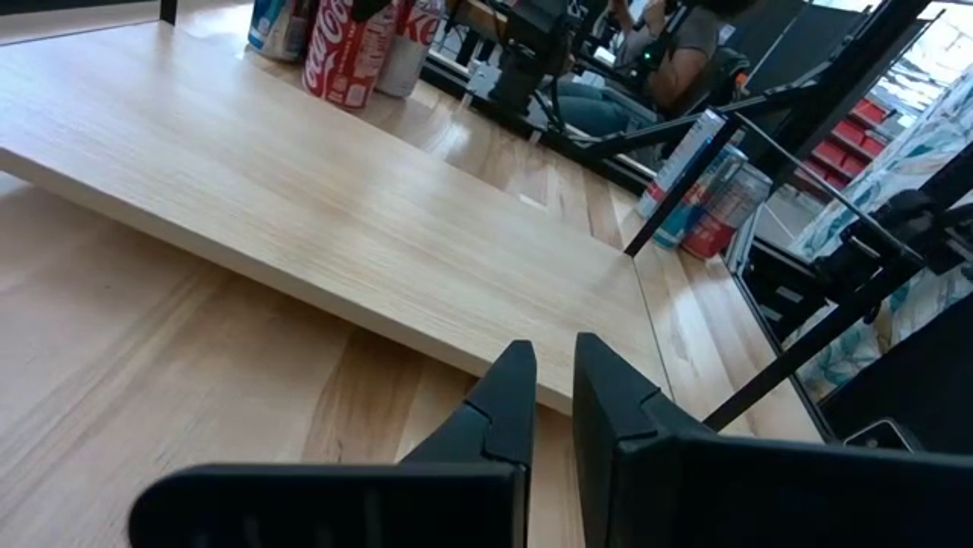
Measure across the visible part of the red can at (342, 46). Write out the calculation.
Real size ≈ 7.1 cm
Edge pixels: (312, 38), (384, 57)
Apparent size = √((384 - 312)² + (57 - 38)²) = 74 px
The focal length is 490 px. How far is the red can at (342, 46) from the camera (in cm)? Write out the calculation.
Distance from the camera = focal length · real size / apparent size = 490 · 7.1 / 74 = 47.0 cm
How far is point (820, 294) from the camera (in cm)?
80.1
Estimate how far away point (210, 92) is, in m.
0.31
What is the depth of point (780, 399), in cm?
45.5
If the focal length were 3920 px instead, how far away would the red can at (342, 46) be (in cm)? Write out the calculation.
Distance from the camera = focal length · real size / apparent size = 3920 · 7.1 / 74 = 376.1 cm
